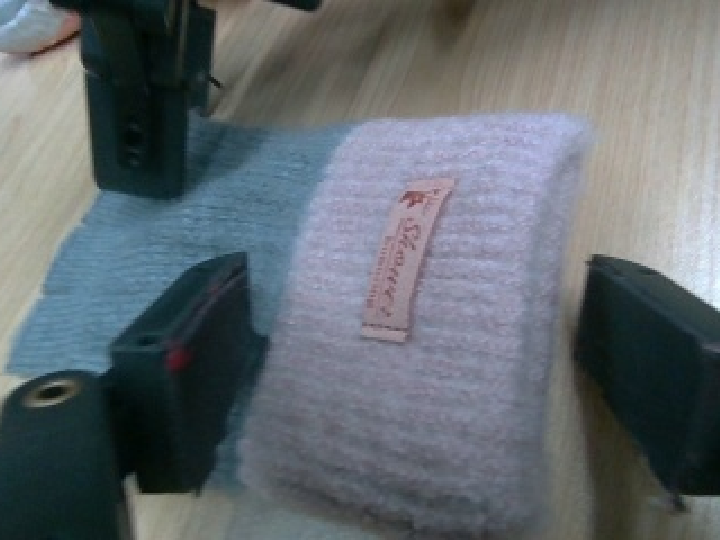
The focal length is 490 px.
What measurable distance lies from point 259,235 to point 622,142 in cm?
9.6

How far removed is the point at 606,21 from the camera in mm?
142

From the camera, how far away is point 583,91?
13.3cm

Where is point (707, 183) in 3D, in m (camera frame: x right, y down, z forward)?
(0.080, -0.020, 0.109)

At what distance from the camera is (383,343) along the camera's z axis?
0.089 m

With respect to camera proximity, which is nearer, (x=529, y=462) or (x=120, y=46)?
(x=529, y=462)

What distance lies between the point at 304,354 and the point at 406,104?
96mm

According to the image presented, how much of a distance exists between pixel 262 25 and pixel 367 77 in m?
0.072

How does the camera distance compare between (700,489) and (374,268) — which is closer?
(700,489)

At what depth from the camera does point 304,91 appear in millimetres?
179

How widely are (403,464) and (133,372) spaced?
0.045 m

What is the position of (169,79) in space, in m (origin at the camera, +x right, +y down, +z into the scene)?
(-0.049, -0.050, 0.128)

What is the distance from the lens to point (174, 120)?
12.7 centimetres

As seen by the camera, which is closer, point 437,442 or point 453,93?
point 437,442

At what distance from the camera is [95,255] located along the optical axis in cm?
16.1

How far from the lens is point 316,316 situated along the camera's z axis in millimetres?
97

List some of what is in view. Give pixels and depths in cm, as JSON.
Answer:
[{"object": "grey-and-pink knit glove", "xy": [412, 327], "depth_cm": 8.8}]

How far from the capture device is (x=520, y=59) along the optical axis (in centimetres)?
14.7
